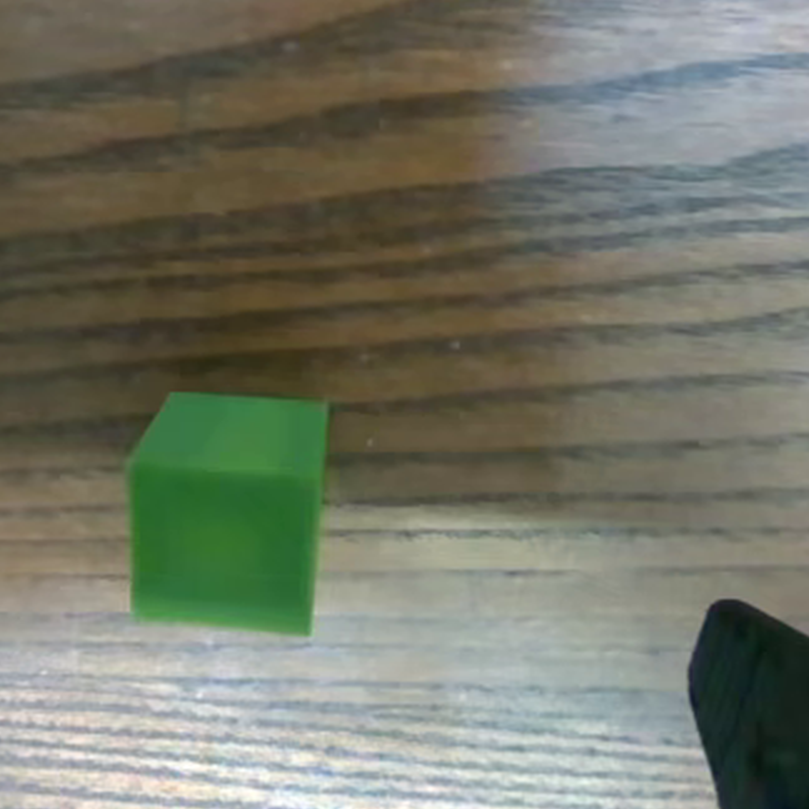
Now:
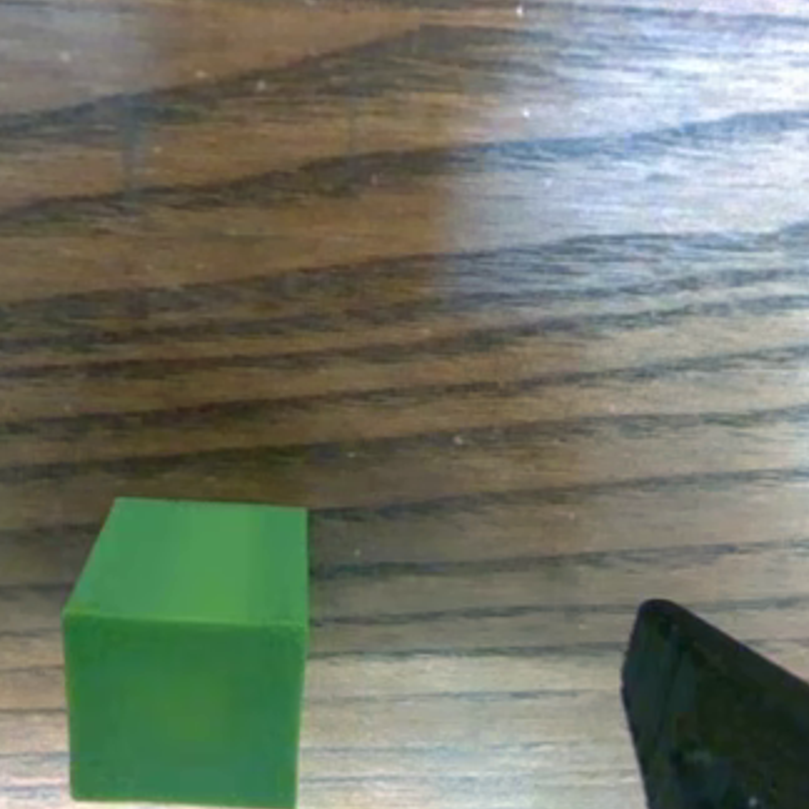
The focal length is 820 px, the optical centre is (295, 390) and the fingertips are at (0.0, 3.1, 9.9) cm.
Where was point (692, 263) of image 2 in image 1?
[652, 192]
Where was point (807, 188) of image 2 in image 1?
[750, 126]
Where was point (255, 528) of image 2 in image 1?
[282, 414]
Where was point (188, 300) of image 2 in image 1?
[231, 225]
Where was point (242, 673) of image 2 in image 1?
[268, 513]
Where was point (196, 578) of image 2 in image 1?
[231, 442]
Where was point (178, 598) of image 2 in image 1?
[217, 454]
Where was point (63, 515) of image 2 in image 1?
[126, 407]
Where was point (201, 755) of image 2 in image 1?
[235, 582]
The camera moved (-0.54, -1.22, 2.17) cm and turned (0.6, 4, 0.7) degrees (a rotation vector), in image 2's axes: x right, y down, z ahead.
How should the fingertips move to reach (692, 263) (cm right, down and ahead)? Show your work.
Match in image 1: (652, 192)
Lens distortion: small
With the camera's turn undone = (652, 192) rotated by (-0.6, -4, -0.7) degrees = (583, 202)
Shift in x = 583 − 692 = -109 px
Pixels from centre = 583 − 295 = 288 px
Depth = (focal length × move right − pixels from centre × move ahead) / shift = (820 × (-0.54) − 288 × 2.17) / (-109) = (-442.8 − 624.96) / (-109) = -1067.76 / (-109) = 9.8 cm
Right of the camera = (x − centre x) × depth / focal length = (692 − 295) × 9.8 / 820 = 4.7 cm
Down from the camera = (y − centre y) × depth / focal length = (263 − 390) × 9.8 / 820 = -1.5 cm
Offset = (right, down, depth) − fingertips = (4.7, -1.5, 9.8) − (0.0, 3.1, 9.9) = (4.7, -4.6, -0.1) cm
Is that point where the fingertips would close? no
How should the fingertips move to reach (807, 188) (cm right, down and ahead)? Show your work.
Match in image 1: (750, 126)
Lens distortion: small
With the camera's turn undone = (750, 126) rotated by (-0.6, -4, -0.7) degrees = (673, 139)
Shift in x = 673 − 807 = -134 px
Pixels from centre = 673 − 295 = 378 px
Depth = (focal length × move right − pixels from centre × move ahead) / shift = (820 × (-0.54) − 378 × 2.17) / (-134) = (-442.8 − 820.26) / (-134) = -1263.06 / (-134) = 9.4 cm
Right of the camera = (x − centre x) × depth / focal length = (807 − 295) × 9.4 / 820 = 5.9 cm
Down from the camera = (y − centre y) × depth / focal length = (188 − 390) × 9.4 / 820 = -2.3 cm
Offset = (right, down, depth) − fingertips = (5.9, -2.3, 9.4) − (0.0, 3.1, 9.9) = (5.9, -5.4, -0.5) cm
Is that point where the fingertips would close? no
